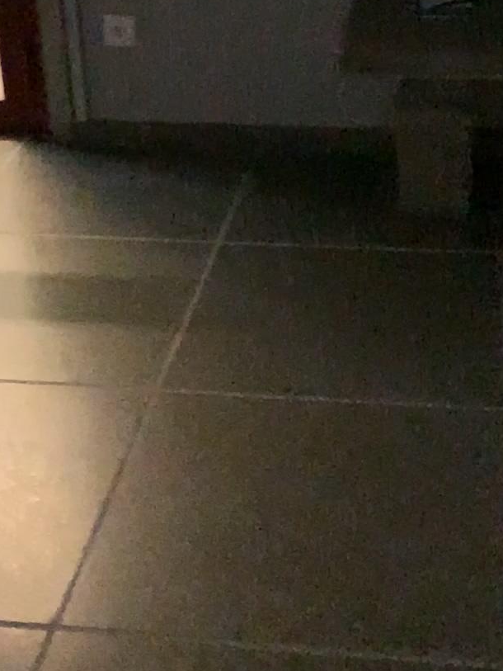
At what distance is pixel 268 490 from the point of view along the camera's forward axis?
90.5 inches

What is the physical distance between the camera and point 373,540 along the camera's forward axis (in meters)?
2.17

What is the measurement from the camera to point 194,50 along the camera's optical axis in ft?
11.8

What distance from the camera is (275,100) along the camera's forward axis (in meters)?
3.63

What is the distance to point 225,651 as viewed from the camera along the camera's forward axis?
6.42 ft

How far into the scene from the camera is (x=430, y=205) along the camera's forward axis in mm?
3221

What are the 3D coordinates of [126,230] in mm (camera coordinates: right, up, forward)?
(-309, 260, 3242)

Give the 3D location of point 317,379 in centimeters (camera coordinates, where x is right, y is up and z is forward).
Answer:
(13, -9, 260)

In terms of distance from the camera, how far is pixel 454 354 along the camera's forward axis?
105 inches

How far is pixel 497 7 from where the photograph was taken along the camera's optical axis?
3132 millimetres

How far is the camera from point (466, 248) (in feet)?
10.1
